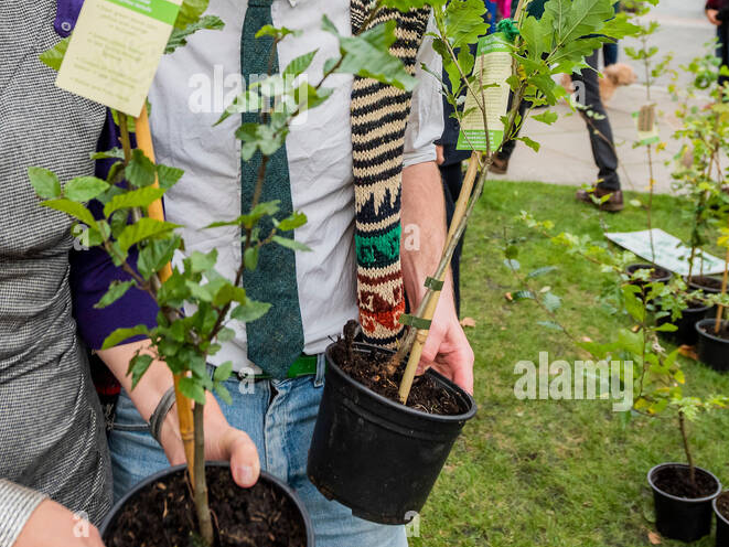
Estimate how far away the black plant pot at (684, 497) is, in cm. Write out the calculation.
Opposite edges: (684, 463), (684, 542)
Actual size ≈ 27.4 cm
Apparent size = 542 - 463 = 79 px
Focal length ≈ 920 px
Depth = focal length × actual size / apparent size = 920 × 27.4 / 79 = 319.1 cm
